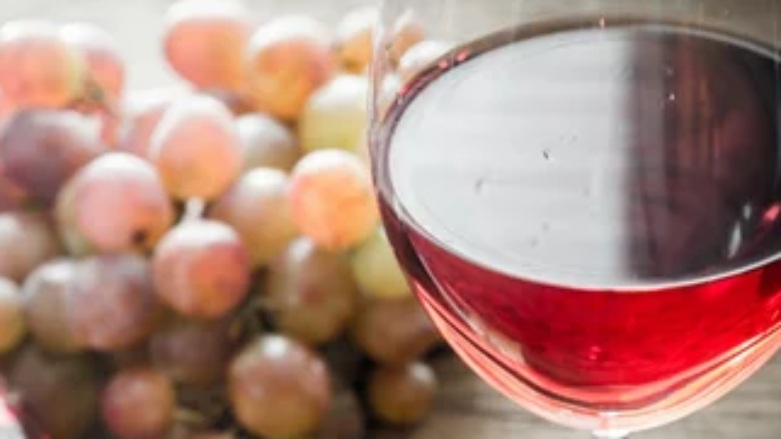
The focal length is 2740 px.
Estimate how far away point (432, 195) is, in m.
0.506
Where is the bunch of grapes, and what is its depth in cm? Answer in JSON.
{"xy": [163, 253], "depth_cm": 60.8}
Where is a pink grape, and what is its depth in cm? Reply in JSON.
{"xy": [311, 292], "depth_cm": 61.0}
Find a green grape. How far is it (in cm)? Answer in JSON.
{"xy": [280, 389], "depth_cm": 60.4}
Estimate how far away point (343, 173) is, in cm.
59.8
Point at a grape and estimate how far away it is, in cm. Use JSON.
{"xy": [47, 149], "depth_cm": 63.9}
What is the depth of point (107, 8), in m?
0.799
